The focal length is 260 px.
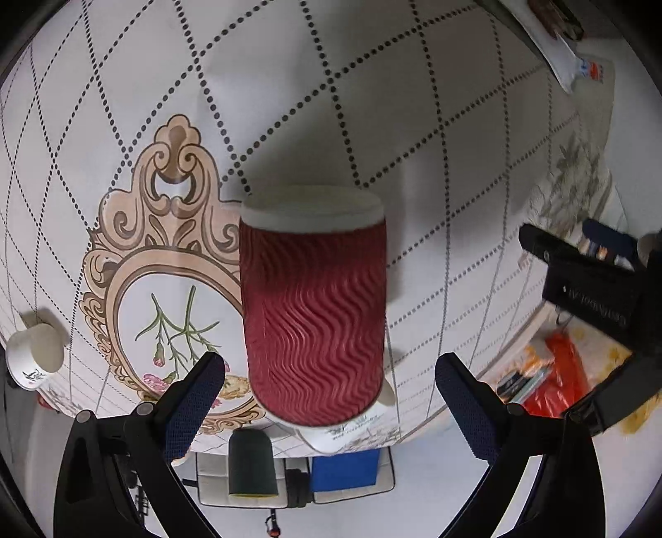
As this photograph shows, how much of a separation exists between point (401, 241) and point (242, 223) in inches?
4.21

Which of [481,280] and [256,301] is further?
[481,280]

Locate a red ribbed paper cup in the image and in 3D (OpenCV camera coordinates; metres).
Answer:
(314,326), at (-0.006, 0.018, 0.099)

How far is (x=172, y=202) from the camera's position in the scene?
0.393 feet

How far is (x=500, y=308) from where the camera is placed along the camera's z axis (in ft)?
0.80

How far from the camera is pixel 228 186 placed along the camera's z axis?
12.3cm

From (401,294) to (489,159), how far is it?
4.85 inches

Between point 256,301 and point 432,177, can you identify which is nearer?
point 256,301

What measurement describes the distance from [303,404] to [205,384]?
0.05m

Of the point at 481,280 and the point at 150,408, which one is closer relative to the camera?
the point at 150,408

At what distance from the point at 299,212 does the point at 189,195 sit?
3.15 inches

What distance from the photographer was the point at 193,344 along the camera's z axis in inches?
7.53

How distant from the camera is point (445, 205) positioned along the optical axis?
0.15 meters

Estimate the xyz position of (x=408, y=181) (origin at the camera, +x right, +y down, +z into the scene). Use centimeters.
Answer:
(4.8, -5.9, 13.8)

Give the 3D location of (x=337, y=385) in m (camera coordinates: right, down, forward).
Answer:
(0.004, 0.049, 0.113)

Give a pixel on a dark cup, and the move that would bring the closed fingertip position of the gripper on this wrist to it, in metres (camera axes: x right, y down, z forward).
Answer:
[252,463], offset (-0.106, 0.215, 0.147)

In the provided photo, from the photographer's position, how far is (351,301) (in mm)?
99

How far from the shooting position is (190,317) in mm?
173

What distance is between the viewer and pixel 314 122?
0.11m

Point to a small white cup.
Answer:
(32, 360)
